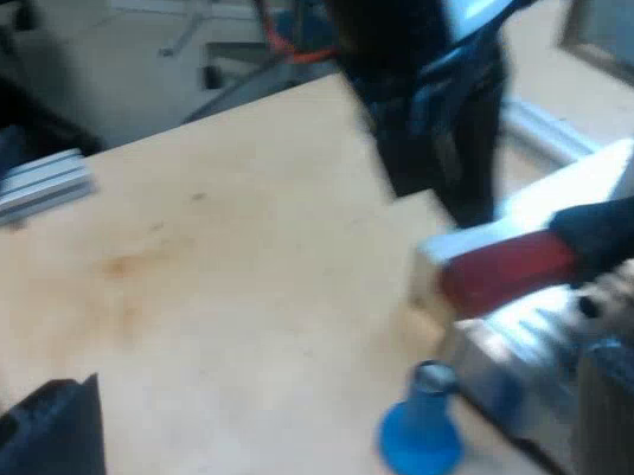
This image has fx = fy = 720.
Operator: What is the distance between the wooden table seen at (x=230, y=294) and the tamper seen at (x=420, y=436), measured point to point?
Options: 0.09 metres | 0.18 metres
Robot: 0.18 metres
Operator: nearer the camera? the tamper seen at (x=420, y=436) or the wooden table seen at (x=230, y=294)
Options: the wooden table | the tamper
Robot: the tamper
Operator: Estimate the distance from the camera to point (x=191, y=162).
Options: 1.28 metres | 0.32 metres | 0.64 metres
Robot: 0.64 metres
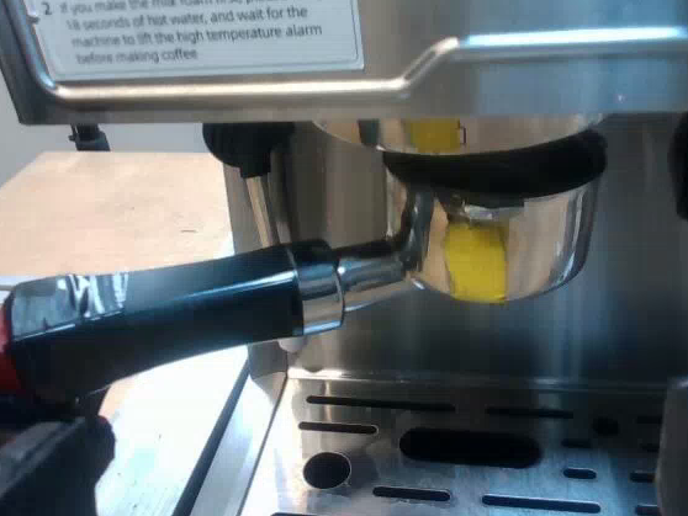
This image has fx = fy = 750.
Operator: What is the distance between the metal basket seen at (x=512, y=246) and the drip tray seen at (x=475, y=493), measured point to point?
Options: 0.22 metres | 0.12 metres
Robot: 0.12 metres
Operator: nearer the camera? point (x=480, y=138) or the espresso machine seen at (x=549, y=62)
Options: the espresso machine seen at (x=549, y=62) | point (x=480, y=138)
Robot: the espresso machine seen at (x=549, y=62)
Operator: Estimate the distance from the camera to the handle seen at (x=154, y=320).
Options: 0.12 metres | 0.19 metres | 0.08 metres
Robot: 0.19 metres
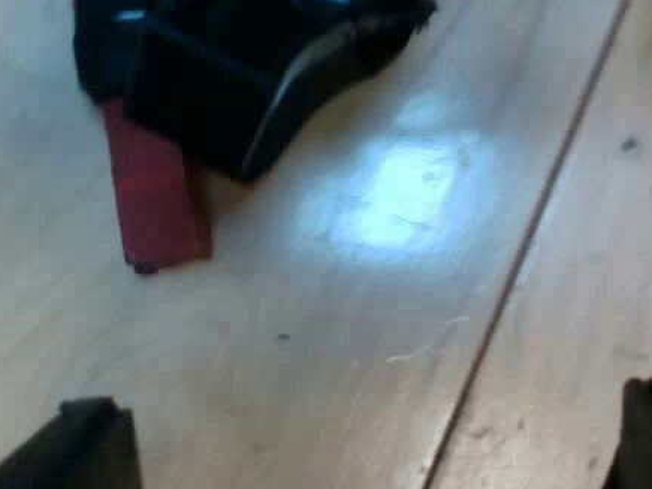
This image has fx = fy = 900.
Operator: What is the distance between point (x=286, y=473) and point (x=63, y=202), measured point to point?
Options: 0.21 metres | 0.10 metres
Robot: 0.10 metres
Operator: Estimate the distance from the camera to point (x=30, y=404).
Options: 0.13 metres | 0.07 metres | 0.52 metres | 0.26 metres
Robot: 0.26 metres
